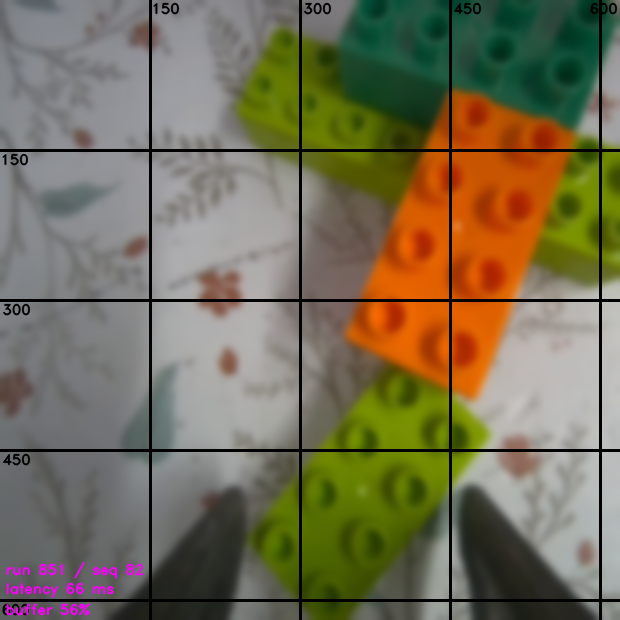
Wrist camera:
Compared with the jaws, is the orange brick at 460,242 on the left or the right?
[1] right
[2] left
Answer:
[1]
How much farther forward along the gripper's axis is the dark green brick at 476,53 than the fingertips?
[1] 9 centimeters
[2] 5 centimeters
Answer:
[2]
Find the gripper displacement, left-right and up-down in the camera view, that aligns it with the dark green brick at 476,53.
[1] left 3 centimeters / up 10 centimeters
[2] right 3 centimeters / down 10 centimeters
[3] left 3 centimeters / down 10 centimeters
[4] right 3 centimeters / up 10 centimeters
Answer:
[4]
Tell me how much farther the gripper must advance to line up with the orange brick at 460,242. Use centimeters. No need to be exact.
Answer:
2 centimeters
